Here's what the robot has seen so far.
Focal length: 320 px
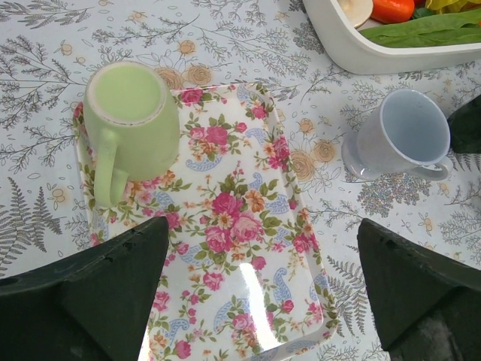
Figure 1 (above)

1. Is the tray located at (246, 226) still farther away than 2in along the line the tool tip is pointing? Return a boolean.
true
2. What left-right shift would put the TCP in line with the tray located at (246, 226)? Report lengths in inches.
left by 0.7in
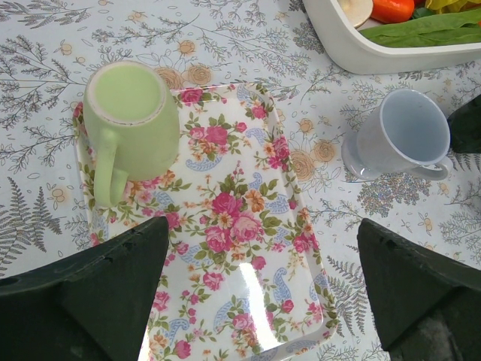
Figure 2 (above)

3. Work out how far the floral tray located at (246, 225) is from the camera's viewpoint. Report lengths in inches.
about 13.6in
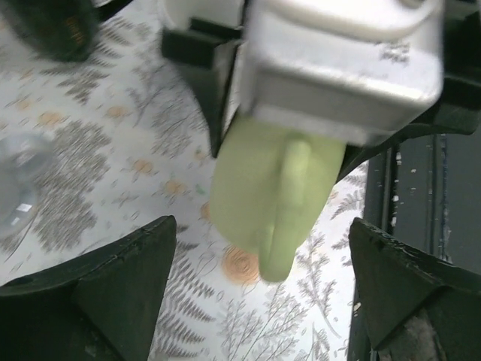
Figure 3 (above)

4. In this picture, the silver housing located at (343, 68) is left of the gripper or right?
right
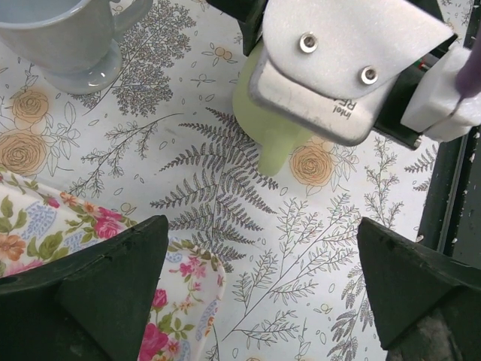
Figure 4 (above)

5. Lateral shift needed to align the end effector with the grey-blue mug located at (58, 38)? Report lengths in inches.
left by 4.9in
